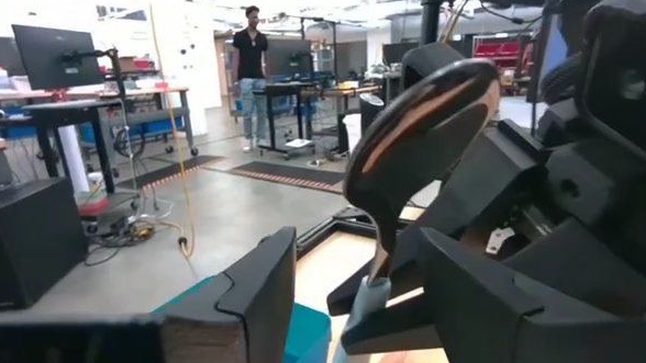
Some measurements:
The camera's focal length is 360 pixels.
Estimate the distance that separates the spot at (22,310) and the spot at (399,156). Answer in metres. 2.58
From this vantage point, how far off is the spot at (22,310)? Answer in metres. 1.93
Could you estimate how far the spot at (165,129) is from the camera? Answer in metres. 4.26
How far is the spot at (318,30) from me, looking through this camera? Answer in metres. 5.39
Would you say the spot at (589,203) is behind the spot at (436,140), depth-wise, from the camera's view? yes
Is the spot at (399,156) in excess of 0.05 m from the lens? yes
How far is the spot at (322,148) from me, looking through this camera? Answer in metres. 4.89
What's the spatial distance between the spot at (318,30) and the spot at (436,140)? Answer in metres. 5.79
